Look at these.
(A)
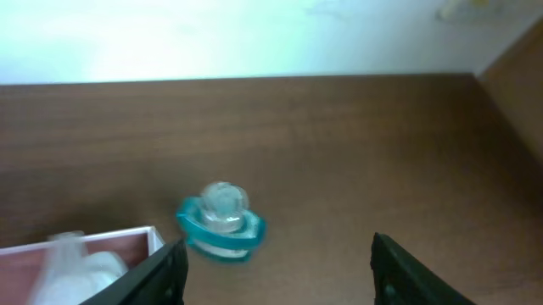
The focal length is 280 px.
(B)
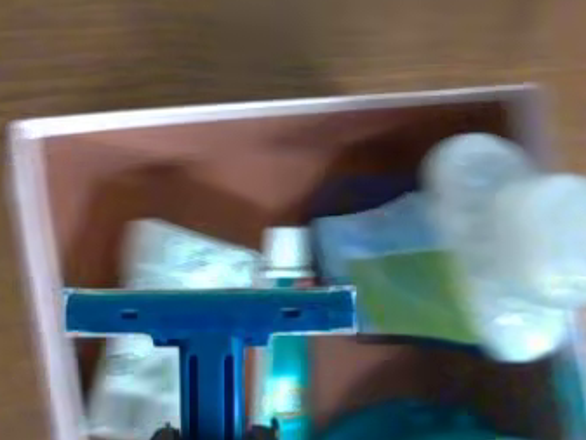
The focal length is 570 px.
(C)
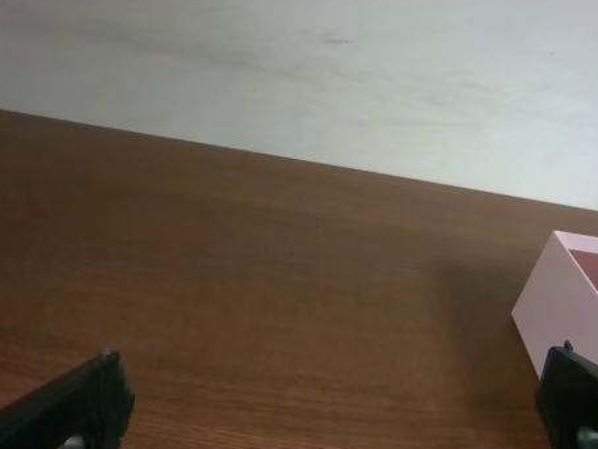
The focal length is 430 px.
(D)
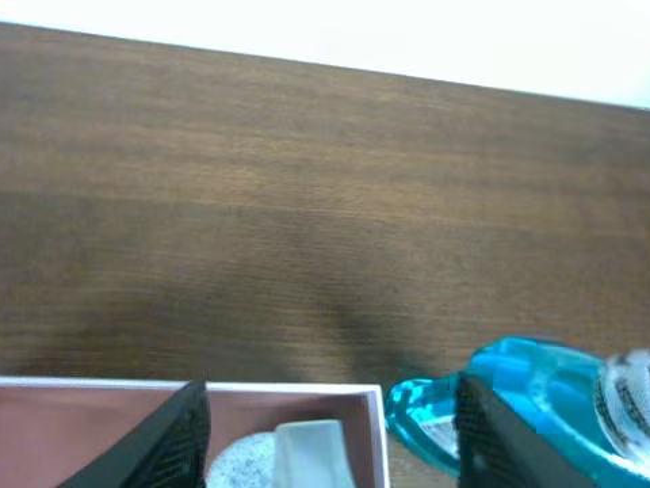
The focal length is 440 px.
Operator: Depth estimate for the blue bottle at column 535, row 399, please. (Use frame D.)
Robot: It's roughly 135mm from the lens.
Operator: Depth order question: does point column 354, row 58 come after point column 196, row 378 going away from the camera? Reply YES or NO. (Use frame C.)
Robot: YES
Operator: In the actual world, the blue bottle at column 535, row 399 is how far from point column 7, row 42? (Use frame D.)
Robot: I'd say 404mm.
